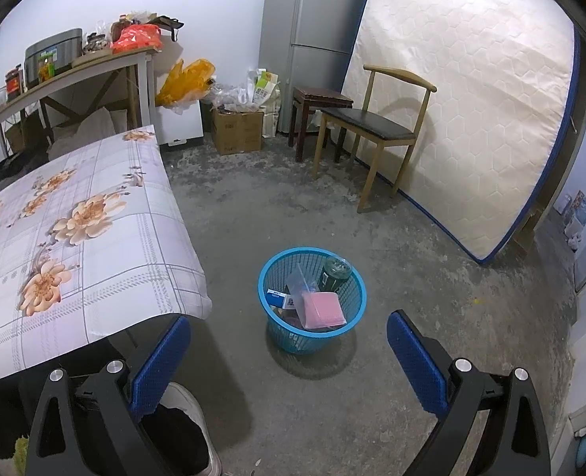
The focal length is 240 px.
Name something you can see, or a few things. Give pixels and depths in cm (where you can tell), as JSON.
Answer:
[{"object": "mattress", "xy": [468, 125], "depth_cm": 86.8}, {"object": "dark green can", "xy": [335, 272], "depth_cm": 55.8}, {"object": "small blue-and-white box", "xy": [276, 297], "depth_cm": 50.6}, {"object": "pink packet", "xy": [323, 309], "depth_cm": 50.0}, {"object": "dark stool", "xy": [317, 106]}, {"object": "clear plastic bag", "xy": [300, 284]}]

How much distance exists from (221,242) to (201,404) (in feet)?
1.908

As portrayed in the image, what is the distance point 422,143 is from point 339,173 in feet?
1.755

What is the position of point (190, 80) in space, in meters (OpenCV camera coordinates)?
(-0.711, -1.121, 1.345)

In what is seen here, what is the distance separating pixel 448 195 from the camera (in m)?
1.073

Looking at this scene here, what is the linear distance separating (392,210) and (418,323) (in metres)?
0.657

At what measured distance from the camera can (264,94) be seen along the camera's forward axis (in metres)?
1.535

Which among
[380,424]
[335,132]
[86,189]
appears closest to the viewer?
[86,189]

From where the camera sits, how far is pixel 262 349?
0.614 metres

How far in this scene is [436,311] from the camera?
2.485ft

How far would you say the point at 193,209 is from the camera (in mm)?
1016

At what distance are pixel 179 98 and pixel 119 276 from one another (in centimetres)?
164.1

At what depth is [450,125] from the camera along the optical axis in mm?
954

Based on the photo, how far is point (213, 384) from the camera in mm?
518

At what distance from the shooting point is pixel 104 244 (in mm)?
217

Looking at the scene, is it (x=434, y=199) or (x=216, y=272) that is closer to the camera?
(x=216, y=272)

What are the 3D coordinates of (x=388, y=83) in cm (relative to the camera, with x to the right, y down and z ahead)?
(58.3, -94.4, 118.6)

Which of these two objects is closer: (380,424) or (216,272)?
(380,424)
